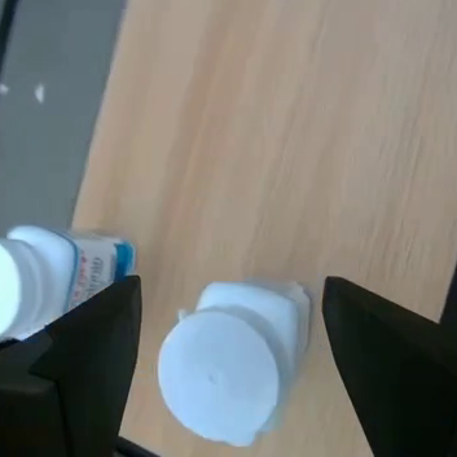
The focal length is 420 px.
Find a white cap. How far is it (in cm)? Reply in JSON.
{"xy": [216, 361], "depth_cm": 12.7}
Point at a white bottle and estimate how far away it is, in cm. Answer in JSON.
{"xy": [25, 276], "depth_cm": 16.0}
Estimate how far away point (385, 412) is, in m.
0.080
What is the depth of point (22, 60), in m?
1.469
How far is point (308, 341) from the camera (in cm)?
19.2
